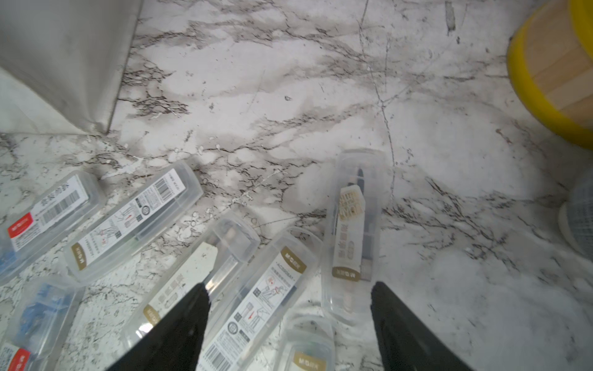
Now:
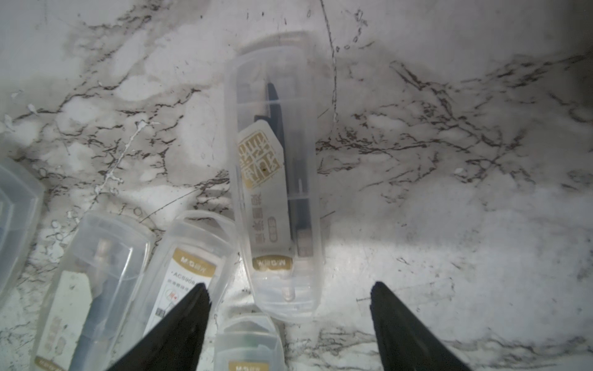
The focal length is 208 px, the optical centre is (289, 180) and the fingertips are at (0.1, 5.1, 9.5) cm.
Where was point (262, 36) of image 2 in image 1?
[356, 147]
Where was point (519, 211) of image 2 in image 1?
[512, 290]
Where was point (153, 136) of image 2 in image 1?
[281, 179]
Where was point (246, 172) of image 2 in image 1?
[342, 210]
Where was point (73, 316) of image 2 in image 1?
[193, 278]
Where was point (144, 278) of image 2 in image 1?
[249, 265]
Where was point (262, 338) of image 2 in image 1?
[322, 340]
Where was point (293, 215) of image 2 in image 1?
[363, 245]
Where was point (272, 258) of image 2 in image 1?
[346, 270]
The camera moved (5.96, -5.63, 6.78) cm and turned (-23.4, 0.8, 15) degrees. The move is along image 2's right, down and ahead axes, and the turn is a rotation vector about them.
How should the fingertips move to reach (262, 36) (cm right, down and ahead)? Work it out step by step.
In image 1: (356, 147)
Lens distortion: small
Corrected for the turn = (356, 147) rotated by (23.4, -0.8, -15) degrees = (340, 29)
Parallax in x = 340 - 262 = 78 px
Pixels from centre = 340 - 289 = 51 px
Depth = (focal length × move right - pixels from centre × move ahead) / parallax = (208 × 5.96 - 51 × 6.78) / 78 = (1239.68 - 345.78) / 78 = 893.9 / 78 = 11.5 cm
Right of the camera ≈ -1.5 cm
Down from the camera ≈ -7.4 cm
Offset = (right, down, depth) - fingertips = (-1.5, -7.4, 11.5) - (0.1, 5.1, 9.5) = (-1.6, -12.5, 2.0) cm
If I closed now, would that point be between the fingertips? no
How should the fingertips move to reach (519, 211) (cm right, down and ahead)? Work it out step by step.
In image 1: (512, 290)
Lens distortion: small, but non-square pixels can throw off triangulation
Depth ≈ 11.7 cm
Right of the camera ≈ 13.1 cm
Down from the camera ≈ 1.7 cm
Offset = (right, down, depth) - fingertips = (13.1, 1.7, 11.7) - (0.1, 5.1, 9.5) = (13.0, -3.4, 2.2) cm
If I closed now, would that point be between the fingertips? no
